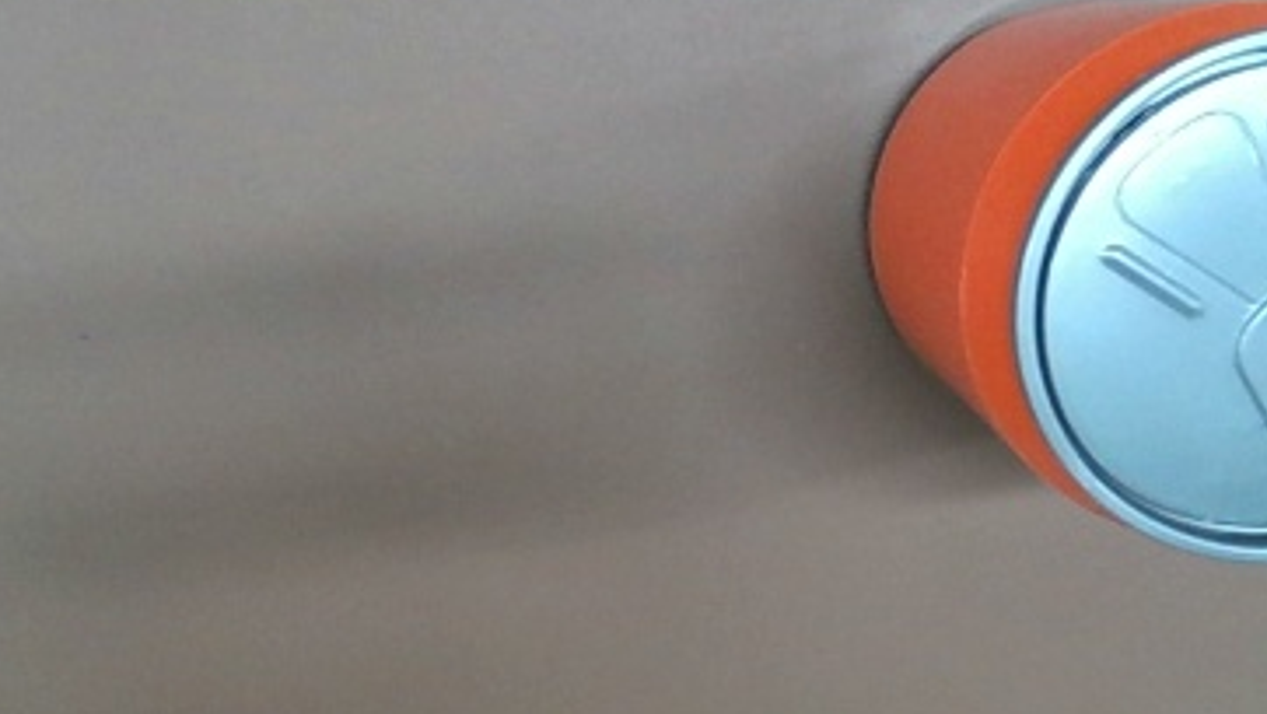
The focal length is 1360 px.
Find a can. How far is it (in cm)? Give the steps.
Pixel: (1233, 253)
Opposite edges: (1221, 5), (1221, 554)
Apparent span = 554 − 5 = 549 px
True span ≈ 16.9 cm
Depth = focal length × true span / apparent span = 1360 × 16.9 / 549 = 41.9 cm
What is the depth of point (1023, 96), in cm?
45.0
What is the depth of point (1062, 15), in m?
0.523
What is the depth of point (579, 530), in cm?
64.9
